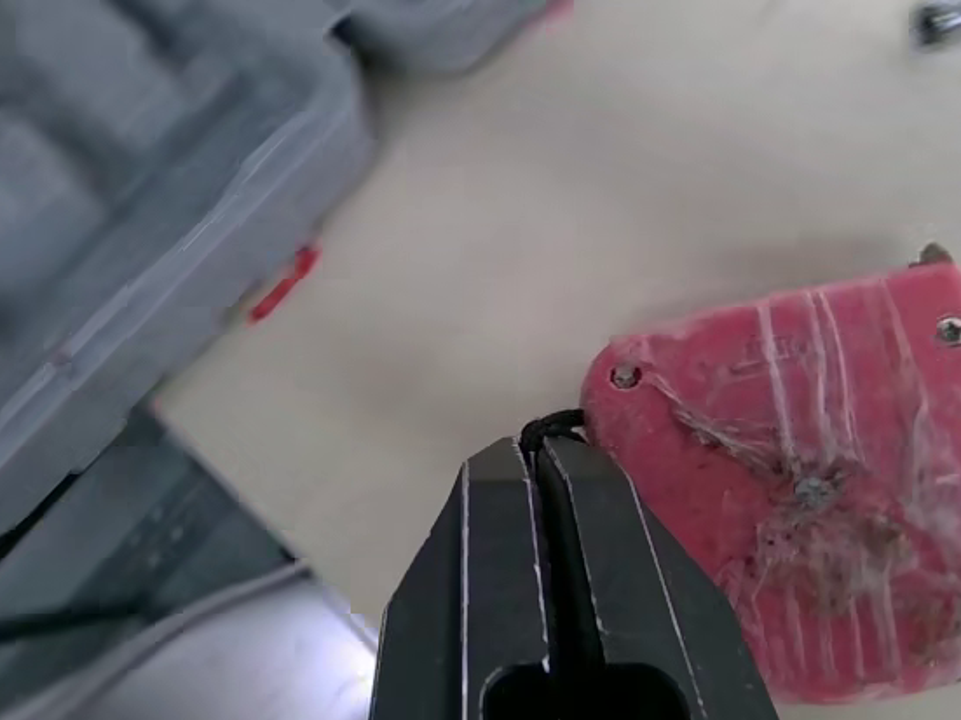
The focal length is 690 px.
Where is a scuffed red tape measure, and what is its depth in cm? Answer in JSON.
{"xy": [820, 443], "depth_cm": 9.5}
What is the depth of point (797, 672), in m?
0.094
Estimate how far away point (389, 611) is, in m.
0.064
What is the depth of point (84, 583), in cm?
88.0
